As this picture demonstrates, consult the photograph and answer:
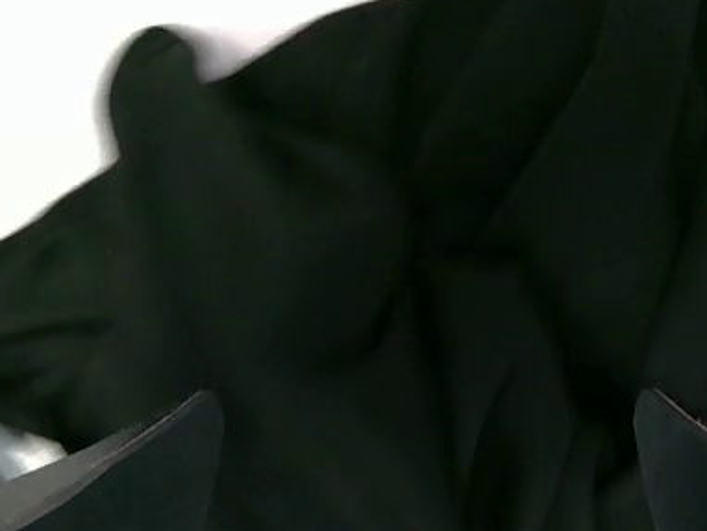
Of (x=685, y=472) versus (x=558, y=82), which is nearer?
(x=685, y=472)

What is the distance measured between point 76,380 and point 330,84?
12.3 centimetres

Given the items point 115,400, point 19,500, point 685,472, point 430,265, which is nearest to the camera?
point 19,500

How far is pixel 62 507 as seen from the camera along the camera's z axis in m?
0.092

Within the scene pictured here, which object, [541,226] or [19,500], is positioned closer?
[19,500]

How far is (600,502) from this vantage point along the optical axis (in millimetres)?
194

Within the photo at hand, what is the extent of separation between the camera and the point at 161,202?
0.215 m

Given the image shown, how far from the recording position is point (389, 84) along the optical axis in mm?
201

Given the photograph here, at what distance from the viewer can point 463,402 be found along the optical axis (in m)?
0.198

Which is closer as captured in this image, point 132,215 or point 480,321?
point 480,321

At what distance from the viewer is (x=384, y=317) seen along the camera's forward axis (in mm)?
204

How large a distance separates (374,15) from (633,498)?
0.153 m

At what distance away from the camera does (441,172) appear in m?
0.201

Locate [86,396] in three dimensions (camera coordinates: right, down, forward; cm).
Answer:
(-8.4, 4.2, 23.6)

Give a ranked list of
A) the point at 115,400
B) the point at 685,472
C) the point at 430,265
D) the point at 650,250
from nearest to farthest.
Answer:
the point at 685,472, the point at 650,250, the point at 430,265, the point at 115,400

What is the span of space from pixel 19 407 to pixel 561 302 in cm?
18.2

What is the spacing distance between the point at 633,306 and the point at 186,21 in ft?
0.501

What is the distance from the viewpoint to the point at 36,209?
24.3 cm

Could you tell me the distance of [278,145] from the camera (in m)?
0.205

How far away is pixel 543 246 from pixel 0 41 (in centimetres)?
17.7

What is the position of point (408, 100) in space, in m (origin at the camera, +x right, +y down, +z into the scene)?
(0.015, -0.045, 0.202)

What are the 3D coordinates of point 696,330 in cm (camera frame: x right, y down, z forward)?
(9.1, 1.7, 18.2)
